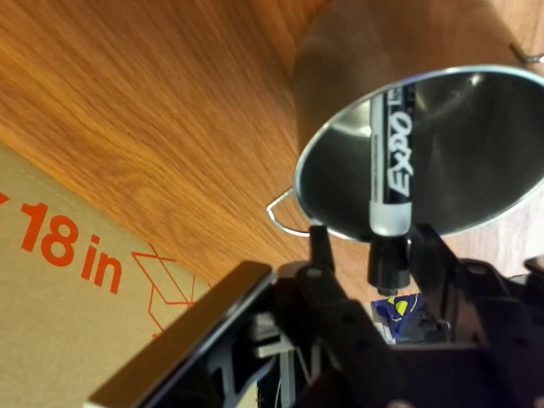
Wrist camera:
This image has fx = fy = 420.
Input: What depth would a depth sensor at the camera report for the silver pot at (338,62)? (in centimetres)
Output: 14.1
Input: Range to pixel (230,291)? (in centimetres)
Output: 11.5
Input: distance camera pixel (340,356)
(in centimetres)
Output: 8.4
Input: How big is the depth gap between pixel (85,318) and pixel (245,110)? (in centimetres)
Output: 5.7
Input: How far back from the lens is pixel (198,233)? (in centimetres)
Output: 31.6
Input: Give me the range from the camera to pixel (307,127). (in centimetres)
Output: 14.0
